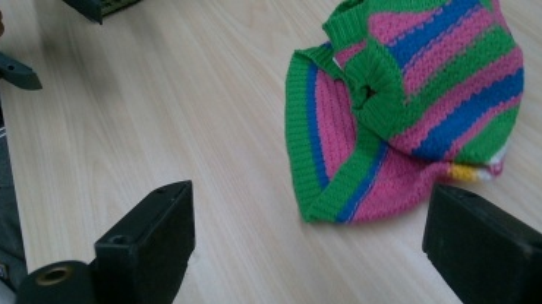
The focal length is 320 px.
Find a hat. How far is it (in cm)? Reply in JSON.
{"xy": [405, 91], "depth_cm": 17.0}
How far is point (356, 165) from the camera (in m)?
0.206
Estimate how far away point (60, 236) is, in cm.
23.1
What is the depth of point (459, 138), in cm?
17.3
